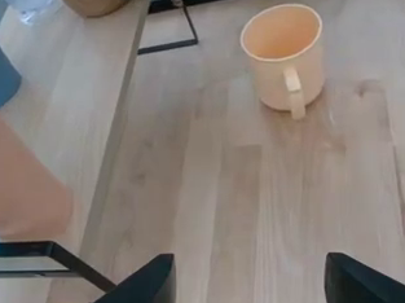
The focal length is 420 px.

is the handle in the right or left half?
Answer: Right.
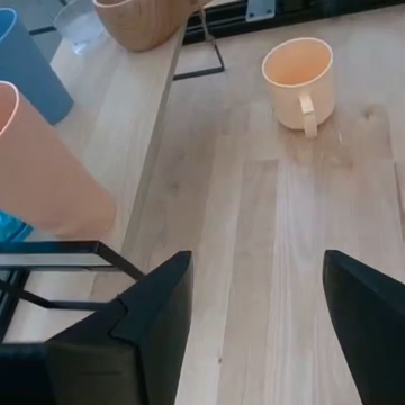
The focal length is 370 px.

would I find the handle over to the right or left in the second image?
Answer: Right.
